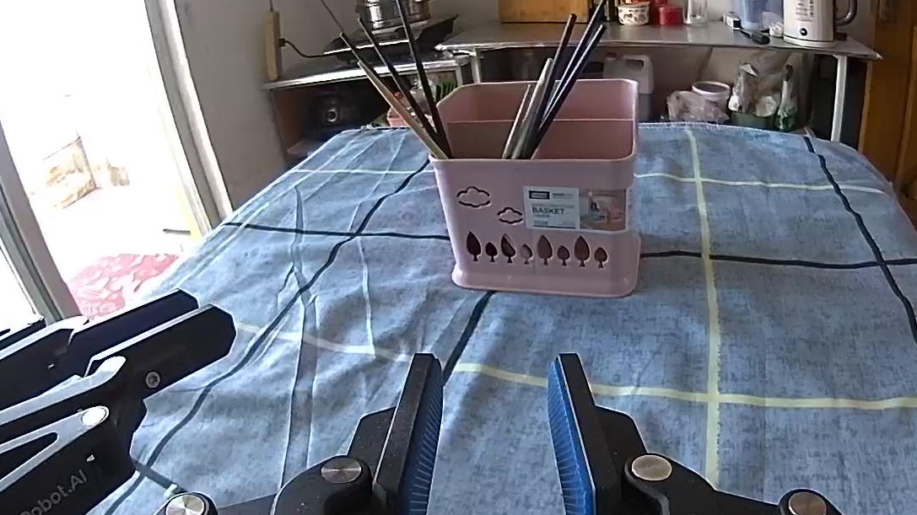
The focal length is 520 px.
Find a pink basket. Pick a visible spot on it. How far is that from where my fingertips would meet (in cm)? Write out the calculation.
Where the fingertips would meet: pixel (495, 384), depth ≈ 12.9 cm
Pink basket: pixel (547, 224), depth ≈ 37.0 cm
Forward = object depth - fingertip depth = 37.0 - 12.9 = 24.1 cm
Right of the fingertips ≈ 3.9 cm
Down from the fingertips ≈ -4.8 cm
Total distance = sqrt(forward^2 + right^2 + down^2) = sqrt(24.1^2 + 3.9^2 + (-4.8)^2) = 24.9 cm
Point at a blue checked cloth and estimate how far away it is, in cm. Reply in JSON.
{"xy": [796, 357], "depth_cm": 28.7}
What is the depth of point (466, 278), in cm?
41.6
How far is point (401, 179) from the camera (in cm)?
62.4
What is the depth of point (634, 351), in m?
0.323
